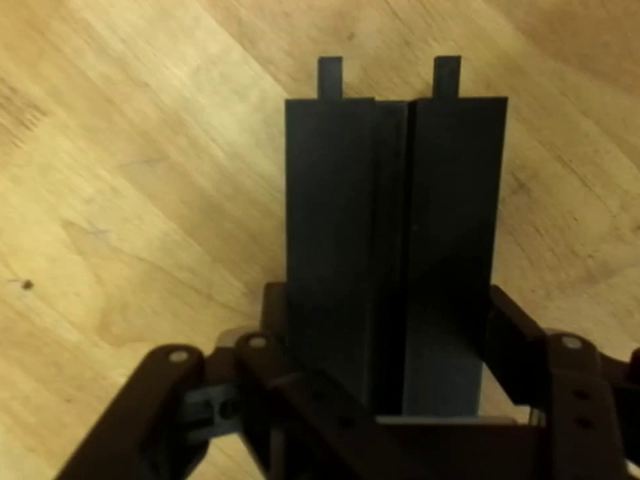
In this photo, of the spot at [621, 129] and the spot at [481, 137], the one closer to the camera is the spot at [481, 137].
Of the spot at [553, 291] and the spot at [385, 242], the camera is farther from the spot at [553, 291].
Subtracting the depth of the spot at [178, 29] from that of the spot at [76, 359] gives 1.6 inches.
